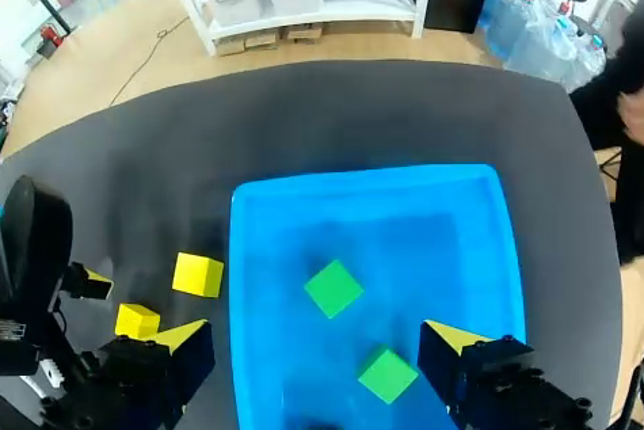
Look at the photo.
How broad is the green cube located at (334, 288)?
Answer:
Looks like 29 mm.
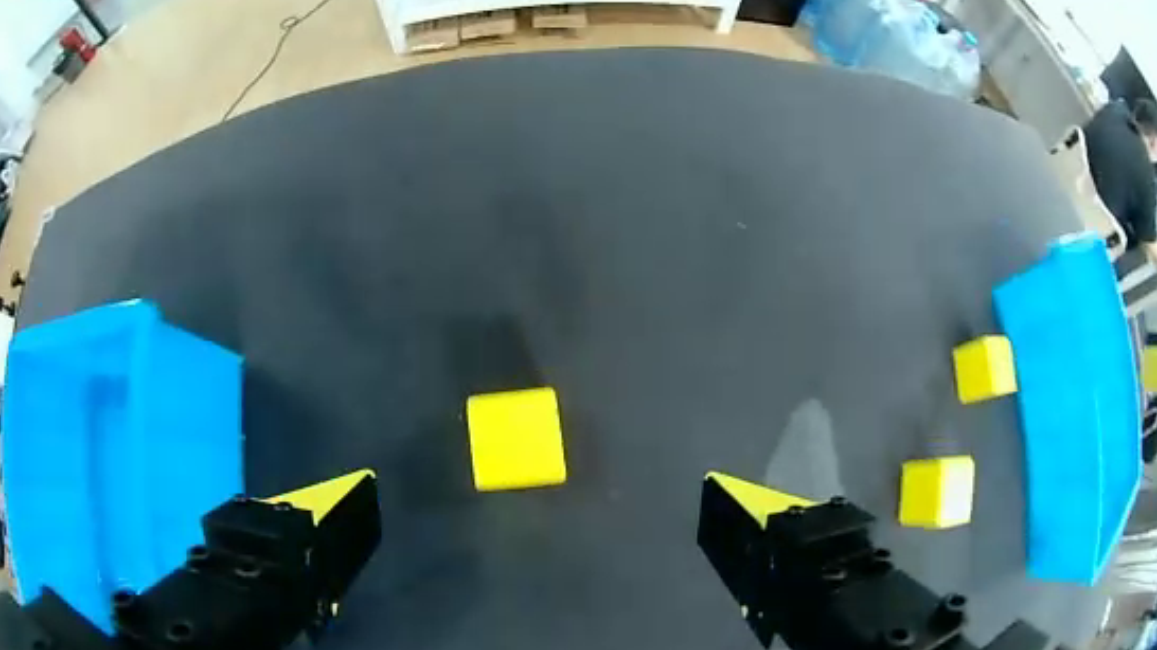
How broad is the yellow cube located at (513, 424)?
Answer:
Looks like 29 mm.
